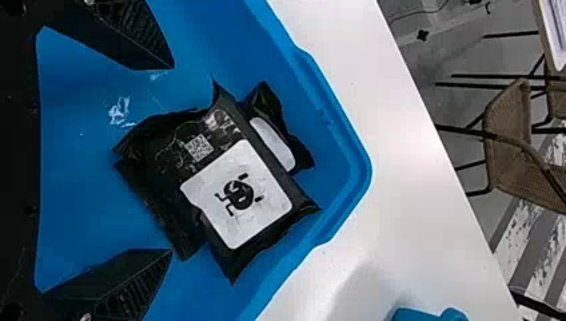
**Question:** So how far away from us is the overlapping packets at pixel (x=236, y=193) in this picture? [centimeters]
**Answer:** Looks like 20.6 centimetres.

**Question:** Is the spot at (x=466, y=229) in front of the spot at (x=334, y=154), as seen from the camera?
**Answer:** No

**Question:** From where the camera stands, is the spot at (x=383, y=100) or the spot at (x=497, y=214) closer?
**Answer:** The spot at (x=383, y=100) is in front.

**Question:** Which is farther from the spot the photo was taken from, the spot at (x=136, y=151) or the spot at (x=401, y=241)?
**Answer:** Farther: the spot at (x=401, y=241)

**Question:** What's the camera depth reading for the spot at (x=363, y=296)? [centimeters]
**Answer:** 35.7 centimetres, roughly.

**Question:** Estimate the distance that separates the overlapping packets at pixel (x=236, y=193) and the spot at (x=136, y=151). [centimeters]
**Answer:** I'd say 7.2 centimetres.

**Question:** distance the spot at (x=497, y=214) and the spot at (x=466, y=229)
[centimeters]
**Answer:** About 214.9 centimetres apart.

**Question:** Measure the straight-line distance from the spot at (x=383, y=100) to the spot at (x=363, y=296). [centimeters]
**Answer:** My estimate is 24.5 centimetres.

